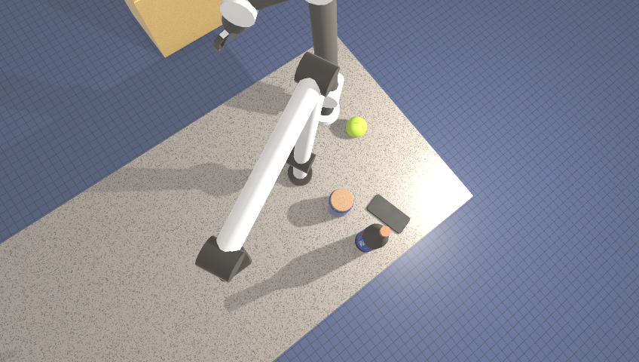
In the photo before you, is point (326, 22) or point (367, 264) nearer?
point (326, 22)

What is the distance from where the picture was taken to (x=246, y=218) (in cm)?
75.1

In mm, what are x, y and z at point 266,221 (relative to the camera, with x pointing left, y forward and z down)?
(189, 1349, 143)

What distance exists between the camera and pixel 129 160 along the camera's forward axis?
2.00m

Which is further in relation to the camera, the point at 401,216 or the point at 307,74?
the point at 401,216

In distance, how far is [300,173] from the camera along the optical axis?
4.217 ft

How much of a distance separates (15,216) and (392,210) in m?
1.85

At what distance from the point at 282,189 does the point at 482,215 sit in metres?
1.24

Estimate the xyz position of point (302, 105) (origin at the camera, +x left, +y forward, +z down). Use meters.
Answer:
(0.034, 0.768, -0.153)

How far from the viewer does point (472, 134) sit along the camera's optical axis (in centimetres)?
218.3

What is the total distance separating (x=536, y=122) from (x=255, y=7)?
1944 millimetres

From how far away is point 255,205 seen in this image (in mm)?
755

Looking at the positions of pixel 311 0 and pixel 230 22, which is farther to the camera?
pixel 230 22

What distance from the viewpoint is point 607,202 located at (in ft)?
7.02

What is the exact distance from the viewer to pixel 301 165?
3.915ft

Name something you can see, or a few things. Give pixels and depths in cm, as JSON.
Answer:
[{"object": "bottle", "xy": [372, 237], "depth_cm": 113.9}, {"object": "jar", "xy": [340, 202], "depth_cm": 126.9}, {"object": "phone", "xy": [388, 213], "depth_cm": 138.0}]

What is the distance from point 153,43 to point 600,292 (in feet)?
9.21

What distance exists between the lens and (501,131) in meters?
2.20
